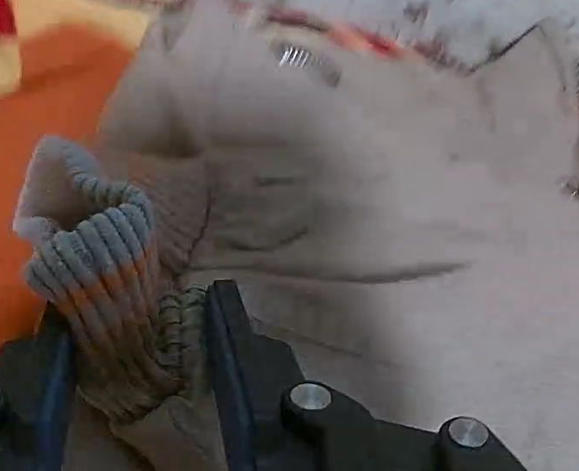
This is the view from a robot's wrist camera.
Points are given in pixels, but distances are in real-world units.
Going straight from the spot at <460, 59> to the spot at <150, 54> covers 20.5 cm.
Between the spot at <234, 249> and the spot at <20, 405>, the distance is 7.6 cm.
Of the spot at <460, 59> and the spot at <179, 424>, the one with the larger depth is the spot at <460, 59>.
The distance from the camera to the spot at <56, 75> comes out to 20.8 cm.
